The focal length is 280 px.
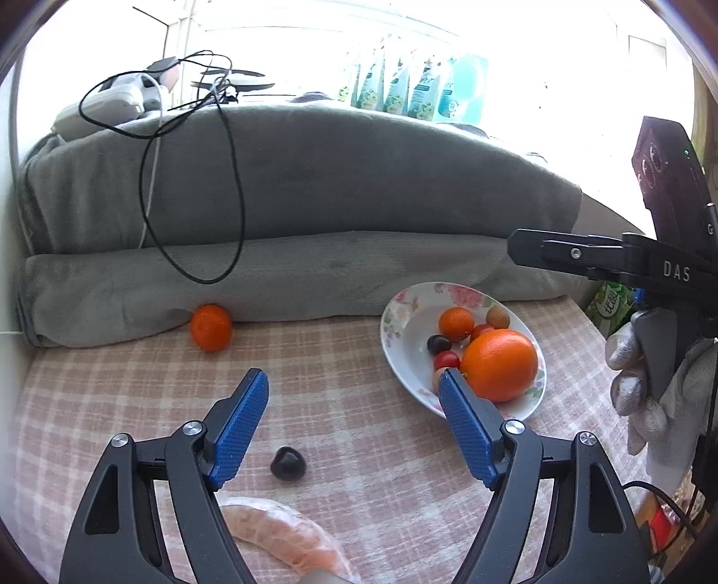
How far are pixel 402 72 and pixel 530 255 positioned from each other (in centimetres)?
63.2

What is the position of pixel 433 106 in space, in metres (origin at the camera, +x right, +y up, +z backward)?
(0.194, 0.465, -0.533)

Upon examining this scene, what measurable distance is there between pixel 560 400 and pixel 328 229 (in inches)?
12.83

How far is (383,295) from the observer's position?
0.948 ft

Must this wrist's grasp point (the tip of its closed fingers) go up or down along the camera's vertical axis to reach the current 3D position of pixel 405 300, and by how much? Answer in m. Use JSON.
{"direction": "up", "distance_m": 0.033}

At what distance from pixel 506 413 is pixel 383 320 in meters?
0.14

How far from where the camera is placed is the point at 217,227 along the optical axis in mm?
243

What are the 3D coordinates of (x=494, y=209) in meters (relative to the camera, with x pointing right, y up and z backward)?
(0.185, 0.117, -0.315)

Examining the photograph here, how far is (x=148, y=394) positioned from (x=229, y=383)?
0.259 ft

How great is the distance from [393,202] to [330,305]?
0.13 meters

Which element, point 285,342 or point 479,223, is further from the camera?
point 479,223

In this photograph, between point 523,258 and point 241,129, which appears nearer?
point 523,258

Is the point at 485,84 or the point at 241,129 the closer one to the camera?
the point at 241,129

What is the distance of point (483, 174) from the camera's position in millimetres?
279

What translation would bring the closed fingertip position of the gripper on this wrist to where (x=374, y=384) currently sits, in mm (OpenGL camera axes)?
(19, -41, -105)

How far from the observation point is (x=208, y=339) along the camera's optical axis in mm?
215

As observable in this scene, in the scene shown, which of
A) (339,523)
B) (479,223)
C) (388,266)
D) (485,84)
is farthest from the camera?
(485,84)

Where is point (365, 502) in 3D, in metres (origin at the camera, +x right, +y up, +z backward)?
(0.008, -0.143, -0.155)

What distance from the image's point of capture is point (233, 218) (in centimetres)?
24.3

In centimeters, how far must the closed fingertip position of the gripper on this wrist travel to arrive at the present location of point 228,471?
7.7

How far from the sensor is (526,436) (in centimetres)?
6.5

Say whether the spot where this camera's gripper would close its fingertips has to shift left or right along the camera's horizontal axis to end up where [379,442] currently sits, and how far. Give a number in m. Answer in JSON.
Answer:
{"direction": "right", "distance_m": 0.021}

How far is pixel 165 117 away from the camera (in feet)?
0.54

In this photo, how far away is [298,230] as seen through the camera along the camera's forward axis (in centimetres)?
27.1

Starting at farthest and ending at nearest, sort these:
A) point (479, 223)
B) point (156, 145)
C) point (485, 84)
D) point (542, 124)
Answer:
point (542, 124) → point (485, 84) → point (479, 223) → point (156, 145)

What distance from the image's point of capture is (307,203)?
25.6 cm

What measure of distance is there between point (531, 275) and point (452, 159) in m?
0.21
